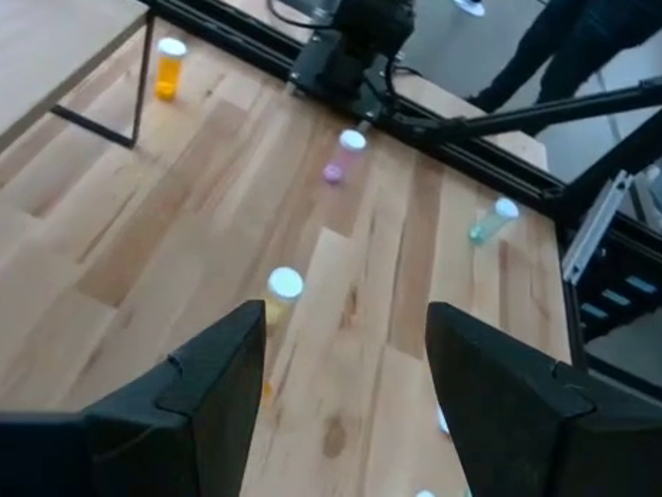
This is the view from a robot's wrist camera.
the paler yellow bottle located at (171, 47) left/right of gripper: left
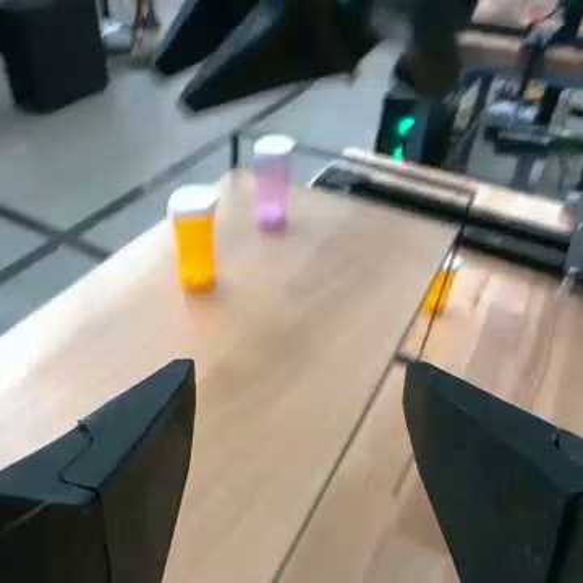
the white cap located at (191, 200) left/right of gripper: left
